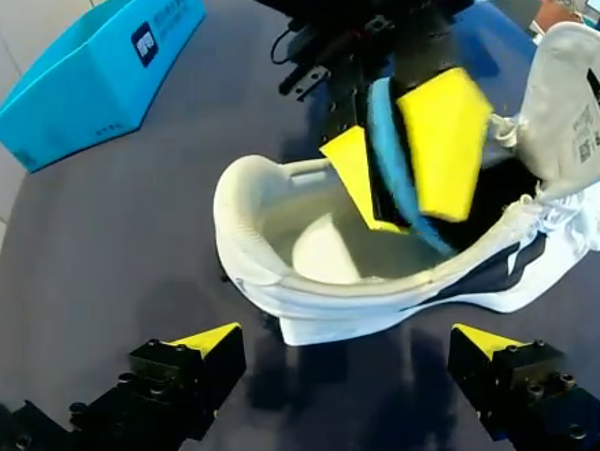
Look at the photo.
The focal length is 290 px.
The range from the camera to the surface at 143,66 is 30.6 cm.
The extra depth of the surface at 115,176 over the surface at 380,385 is 12.5 cm.
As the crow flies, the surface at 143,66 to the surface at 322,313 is 38.4 cm.
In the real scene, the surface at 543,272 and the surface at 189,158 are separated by 31.8 cm, point to point.
